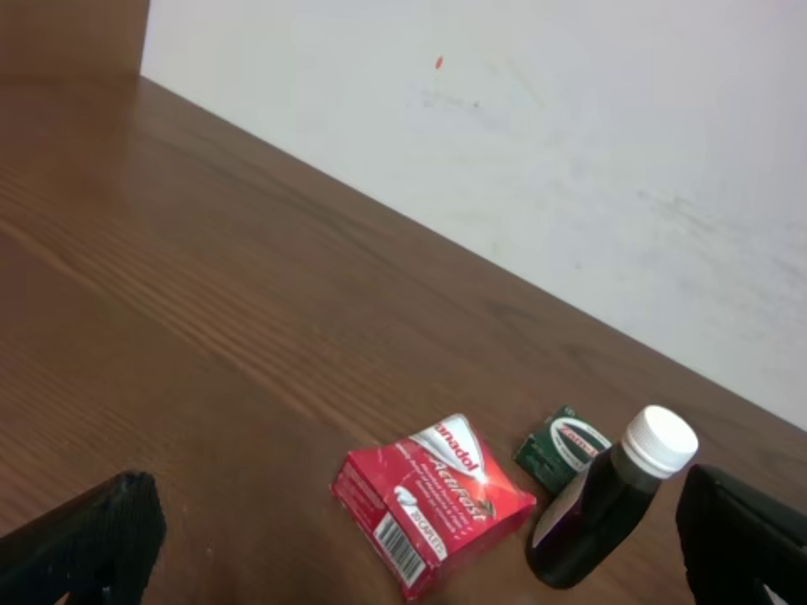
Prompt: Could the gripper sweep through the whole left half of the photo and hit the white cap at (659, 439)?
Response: No

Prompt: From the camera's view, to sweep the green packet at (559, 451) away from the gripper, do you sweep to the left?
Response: No

